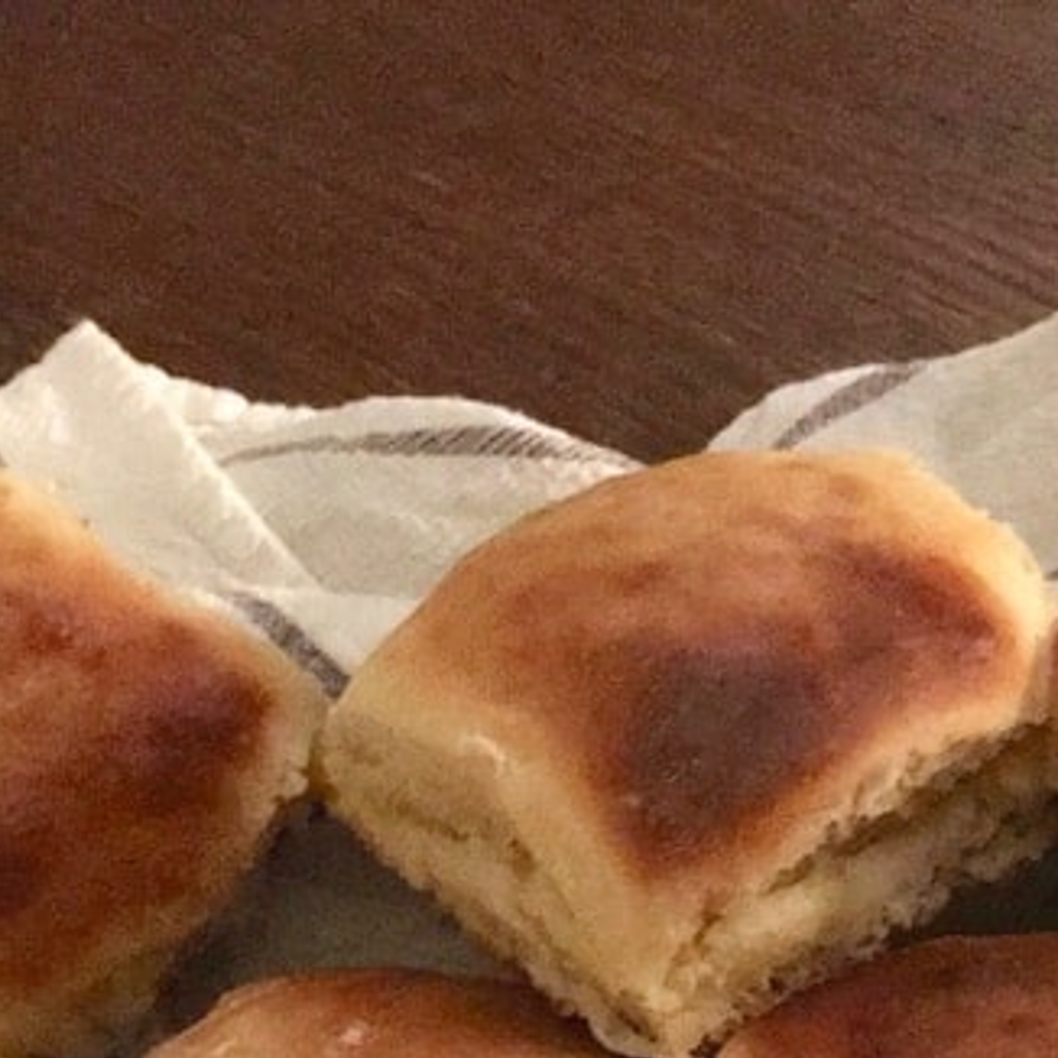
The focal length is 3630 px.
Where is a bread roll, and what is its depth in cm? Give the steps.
Position in the image: (705, 731)
Endpoints: (361, 835), (1049, 627)
Apparent size = √((1049 − 361)² + (835 − 627)²) = 719 px
Real size ≈ 7.8 cm
Depth = focal length × real size ÷ apparent size = 3630 × 7.8 ÷ 719 = 39.4 cm
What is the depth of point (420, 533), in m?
0.482
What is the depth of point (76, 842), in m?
0.412
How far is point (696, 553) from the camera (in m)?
0.399
